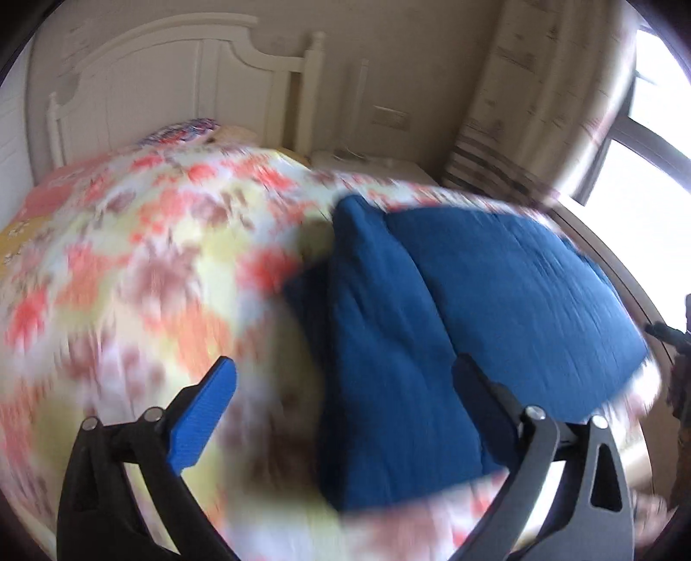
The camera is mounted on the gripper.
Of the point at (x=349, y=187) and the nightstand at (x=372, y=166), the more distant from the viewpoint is the nightstand at (x=372, y=166).
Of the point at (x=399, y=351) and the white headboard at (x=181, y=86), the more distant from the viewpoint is the white headboard at (x=181, y=86).
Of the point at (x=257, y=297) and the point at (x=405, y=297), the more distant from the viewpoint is the point at (x=257, y=297).
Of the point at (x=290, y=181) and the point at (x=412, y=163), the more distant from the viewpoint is the point at (x=412, y=163).
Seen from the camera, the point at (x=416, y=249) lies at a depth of 261mm.
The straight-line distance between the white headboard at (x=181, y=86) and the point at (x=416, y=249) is 1207mm.
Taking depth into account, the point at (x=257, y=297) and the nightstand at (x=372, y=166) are 959mm apart.
